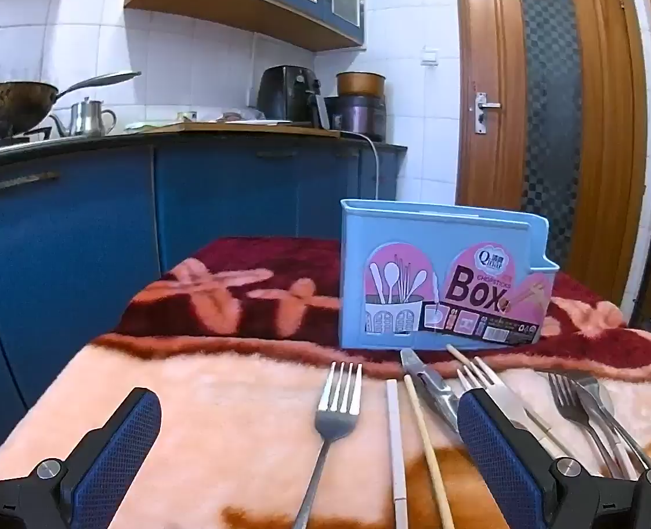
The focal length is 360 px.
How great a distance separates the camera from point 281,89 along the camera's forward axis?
1.208 meters

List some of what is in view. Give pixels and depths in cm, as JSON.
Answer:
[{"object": "blanket", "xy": [204, 413], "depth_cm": 18.6}, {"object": "knife", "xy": [427, 384], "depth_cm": 21.3}, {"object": "steel fork", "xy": [314, 477], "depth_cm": 14.9}]

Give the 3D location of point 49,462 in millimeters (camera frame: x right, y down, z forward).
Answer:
(-67, 46, 57)

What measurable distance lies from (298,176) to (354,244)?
0.825 meters

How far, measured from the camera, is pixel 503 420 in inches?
3.33

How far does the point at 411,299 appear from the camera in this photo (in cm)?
25.7

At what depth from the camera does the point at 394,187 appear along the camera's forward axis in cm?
163.5

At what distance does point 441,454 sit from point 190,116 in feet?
4.248

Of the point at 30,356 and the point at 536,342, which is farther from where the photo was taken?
the point at 30,356

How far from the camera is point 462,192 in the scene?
1440 millimetres

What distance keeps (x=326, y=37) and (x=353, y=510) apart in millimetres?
1764

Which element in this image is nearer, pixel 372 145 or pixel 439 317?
pixel 439 317

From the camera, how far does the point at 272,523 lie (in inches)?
4.81

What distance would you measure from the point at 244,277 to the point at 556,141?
139.8 cm

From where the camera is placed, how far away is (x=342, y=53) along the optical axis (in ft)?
5.342

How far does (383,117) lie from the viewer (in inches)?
59.47

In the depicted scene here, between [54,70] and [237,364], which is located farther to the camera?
[54,70]

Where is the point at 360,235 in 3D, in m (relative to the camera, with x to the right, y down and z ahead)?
(0.024, -0.020, 0.249)
